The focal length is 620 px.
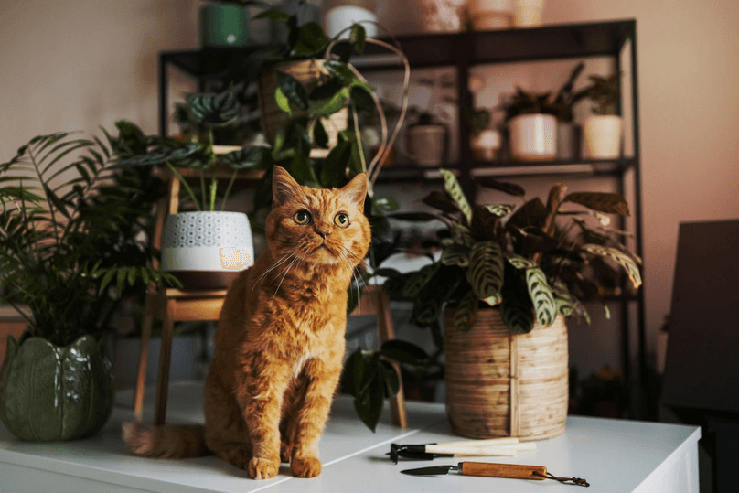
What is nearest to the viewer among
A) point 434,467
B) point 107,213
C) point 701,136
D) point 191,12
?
point 434,467

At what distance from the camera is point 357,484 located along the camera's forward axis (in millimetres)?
855

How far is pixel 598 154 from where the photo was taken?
2.17 meters

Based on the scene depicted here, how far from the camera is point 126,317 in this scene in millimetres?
2250

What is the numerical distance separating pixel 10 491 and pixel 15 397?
0.16m

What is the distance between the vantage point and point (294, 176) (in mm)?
1188

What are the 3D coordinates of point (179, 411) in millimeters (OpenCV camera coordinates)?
(-437, 379, 1433)

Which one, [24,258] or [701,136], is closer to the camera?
[24,258]

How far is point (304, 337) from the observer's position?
0.89m

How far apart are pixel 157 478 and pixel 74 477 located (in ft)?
0.62

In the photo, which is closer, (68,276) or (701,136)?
(68,276)

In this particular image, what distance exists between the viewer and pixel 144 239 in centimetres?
270

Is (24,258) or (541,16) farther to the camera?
(541,16)

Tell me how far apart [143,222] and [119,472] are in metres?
1.65

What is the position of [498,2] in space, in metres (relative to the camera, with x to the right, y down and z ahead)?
(0.47, -0.89, 2.26)

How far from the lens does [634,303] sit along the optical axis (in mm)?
2383

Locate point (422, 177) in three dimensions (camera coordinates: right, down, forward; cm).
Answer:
(21, -27, 249)

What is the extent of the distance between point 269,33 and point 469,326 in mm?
1817

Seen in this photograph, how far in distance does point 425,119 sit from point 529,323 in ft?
4.65

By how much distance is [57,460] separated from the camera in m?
0.98

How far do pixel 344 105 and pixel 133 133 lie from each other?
53cm

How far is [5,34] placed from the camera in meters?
2.86

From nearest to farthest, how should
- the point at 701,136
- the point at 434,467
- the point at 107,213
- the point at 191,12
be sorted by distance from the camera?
the point at 434,467 < the point at 107,213 < the point at 701,136 < the point at 191,12
